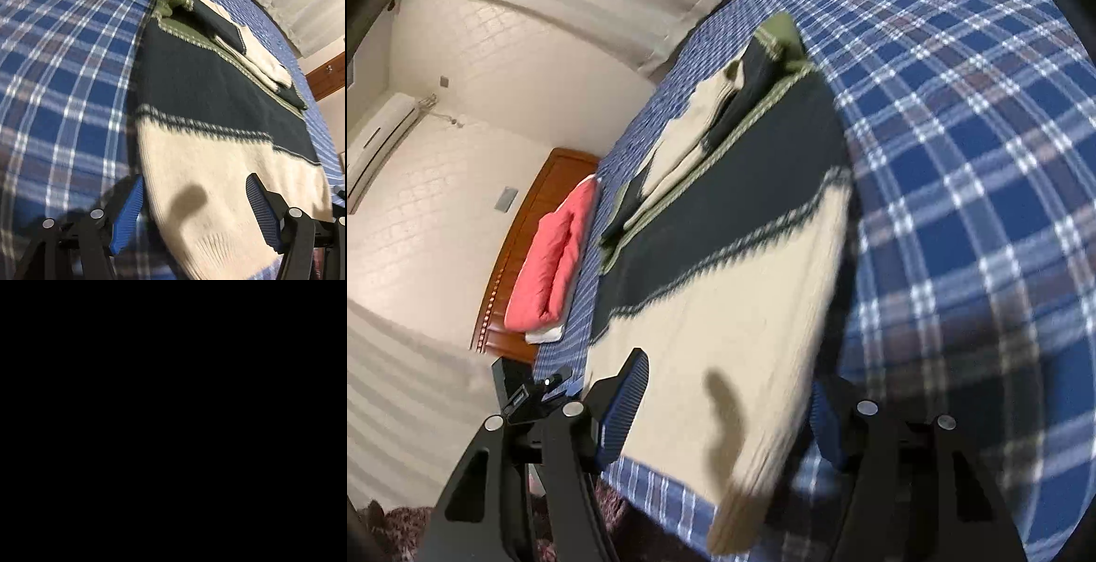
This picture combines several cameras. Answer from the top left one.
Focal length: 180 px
Depth comparison of the bed at (45, 65) and the sleeves at (224, 29): the farther is the sleeves.
The distance of the bed at (45, 65) from point (317, 9) is about 168 cm.
From the lens, point (275, 188) is about 18 cm away.
Checking point (317, 9) against point (262, 52), the farther from the camera turns out to be point (317, 9).
The camera is separated from point (204, 120) by 16 cm.
In this image, the depth of point (268, 231) is roughly 7 cm.
Seen from the camera, point (276, 14) lies further off than point (241, 32) by about 60 cm.
